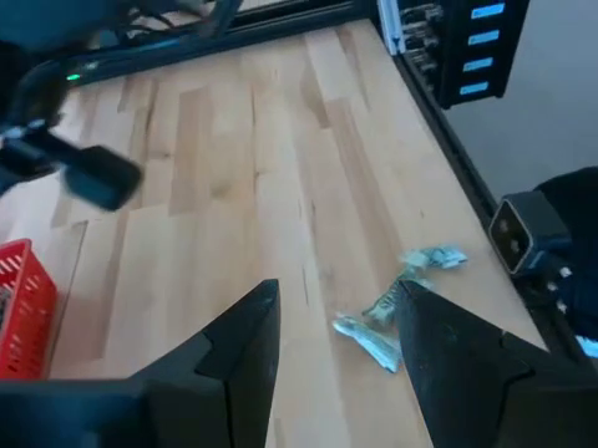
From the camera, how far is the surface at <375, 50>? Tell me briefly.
Roughly 0.514 meters from the viewpoint.
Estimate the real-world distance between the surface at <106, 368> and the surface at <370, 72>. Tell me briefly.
Around 0.415 meters.
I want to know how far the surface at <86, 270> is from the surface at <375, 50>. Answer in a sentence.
I'd say 0.420 meters.
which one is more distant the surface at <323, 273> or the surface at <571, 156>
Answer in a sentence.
It would be the surface at <571, 156>.
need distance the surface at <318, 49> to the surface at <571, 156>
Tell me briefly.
Around 0.999 meters.
